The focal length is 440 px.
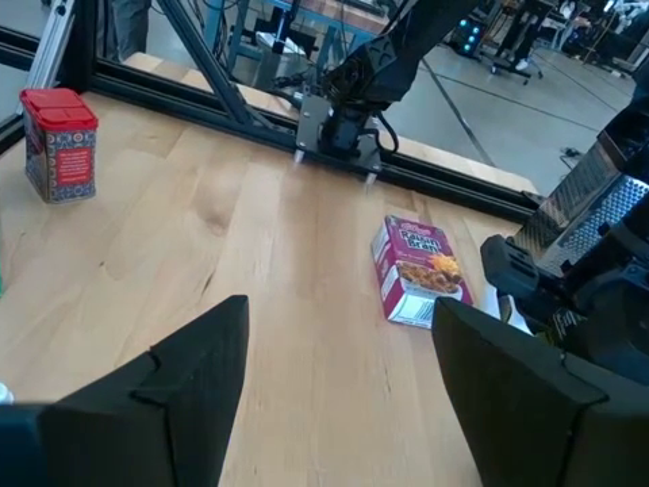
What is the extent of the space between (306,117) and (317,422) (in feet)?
1.568

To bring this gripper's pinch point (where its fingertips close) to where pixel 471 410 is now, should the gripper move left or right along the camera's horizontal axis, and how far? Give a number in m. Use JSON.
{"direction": "right", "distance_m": 0.024}

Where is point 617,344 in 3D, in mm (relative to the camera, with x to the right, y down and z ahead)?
(200, 69, 308)

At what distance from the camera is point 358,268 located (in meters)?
0.471

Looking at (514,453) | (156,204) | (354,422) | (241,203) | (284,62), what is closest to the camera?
(514,453)

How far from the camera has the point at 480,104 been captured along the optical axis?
457.7cm

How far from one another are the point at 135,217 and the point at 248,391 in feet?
0.683

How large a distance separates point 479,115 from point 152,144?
4.233m

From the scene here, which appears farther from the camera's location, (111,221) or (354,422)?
(111,221)

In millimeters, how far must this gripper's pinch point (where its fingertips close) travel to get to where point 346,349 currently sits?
279

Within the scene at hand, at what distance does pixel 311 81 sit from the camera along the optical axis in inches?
103.04

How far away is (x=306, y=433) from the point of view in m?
0.307

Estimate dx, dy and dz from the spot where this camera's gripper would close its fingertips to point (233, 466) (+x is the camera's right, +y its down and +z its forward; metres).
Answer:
(-0.063, 0.122, 0.164)

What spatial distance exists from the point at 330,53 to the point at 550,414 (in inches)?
125.25

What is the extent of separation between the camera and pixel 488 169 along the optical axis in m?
0.823

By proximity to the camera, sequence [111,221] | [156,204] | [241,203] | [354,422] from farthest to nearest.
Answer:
[241,203] > [156,204] > [111,221] > [354,422]

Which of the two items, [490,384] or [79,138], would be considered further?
[79,138]

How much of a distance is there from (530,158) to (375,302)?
12.332 ft

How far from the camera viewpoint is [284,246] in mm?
458

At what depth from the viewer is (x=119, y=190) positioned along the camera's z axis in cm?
43.7

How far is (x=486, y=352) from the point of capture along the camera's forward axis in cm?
8.3

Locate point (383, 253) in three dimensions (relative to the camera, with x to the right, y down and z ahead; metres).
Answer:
(0.061, 0.011, 0.466)

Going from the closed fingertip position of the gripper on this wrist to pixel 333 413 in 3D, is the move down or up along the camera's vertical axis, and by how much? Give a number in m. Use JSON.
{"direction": "down", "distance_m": 0.108}

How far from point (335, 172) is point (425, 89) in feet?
13.119

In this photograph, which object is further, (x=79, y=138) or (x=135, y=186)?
(x=135, y=186)

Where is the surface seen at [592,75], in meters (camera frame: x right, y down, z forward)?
(3.319, -2.086, 5.538)

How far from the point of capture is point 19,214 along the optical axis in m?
0.367
